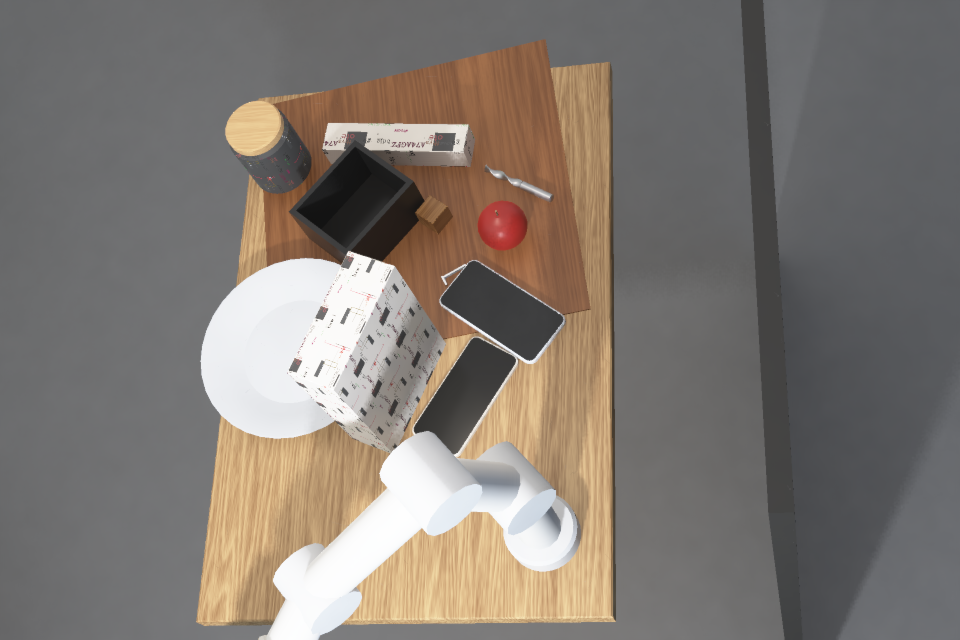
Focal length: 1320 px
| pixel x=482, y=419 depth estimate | 1.61 m |
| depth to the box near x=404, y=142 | 1.75 m |
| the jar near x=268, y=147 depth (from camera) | 1.72 m |
